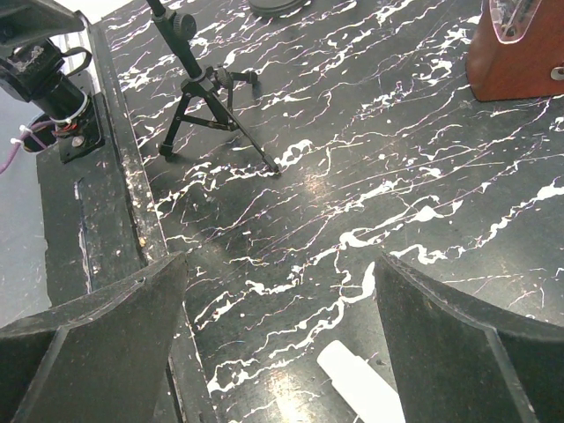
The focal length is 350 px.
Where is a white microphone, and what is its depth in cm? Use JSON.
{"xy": [361, 383], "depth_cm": 25.8}
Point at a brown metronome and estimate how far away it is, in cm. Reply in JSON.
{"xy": [520, 53], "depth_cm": 31.9}
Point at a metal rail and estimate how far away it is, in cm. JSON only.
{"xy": [115, 176], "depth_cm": 46.8}
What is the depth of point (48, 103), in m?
0.493
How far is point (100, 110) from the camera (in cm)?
53.9
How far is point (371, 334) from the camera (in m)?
0.294
